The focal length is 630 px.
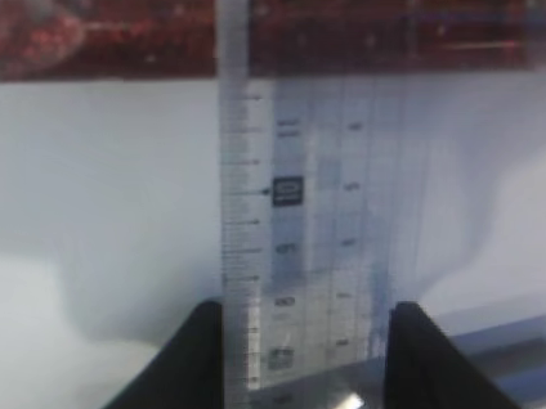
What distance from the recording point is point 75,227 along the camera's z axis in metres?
0.109

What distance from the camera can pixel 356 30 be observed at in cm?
9.8

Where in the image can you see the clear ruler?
(314, 149)

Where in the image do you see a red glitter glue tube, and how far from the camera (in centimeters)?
[282, 30], 9.6 centimeters

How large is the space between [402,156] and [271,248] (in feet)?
0.098

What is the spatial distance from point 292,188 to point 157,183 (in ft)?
0.078

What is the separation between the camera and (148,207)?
0.110m

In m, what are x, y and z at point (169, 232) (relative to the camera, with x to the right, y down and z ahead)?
(-0.018, 0.005, 0.112)

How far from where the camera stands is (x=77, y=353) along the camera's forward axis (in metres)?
0.119

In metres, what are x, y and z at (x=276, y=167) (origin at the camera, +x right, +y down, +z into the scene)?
(0.001, -0.006, 0.111)

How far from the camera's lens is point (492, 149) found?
0.391ft

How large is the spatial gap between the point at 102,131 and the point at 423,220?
6.2 cm

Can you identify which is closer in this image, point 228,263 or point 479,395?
point 479,395

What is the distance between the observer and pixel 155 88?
0.102 metres

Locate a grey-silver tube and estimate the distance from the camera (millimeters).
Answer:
(528, 368), 131 millimeters

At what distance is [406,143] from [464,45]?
22 millimetres

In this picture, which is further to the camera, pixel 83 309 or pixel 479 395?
pixel 83 309

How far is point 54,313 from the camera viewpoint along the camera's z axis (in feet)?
0.375

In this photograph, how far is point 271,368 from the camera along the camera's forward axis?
126 millimetres

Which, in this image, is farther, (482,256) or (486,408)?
(482,256)
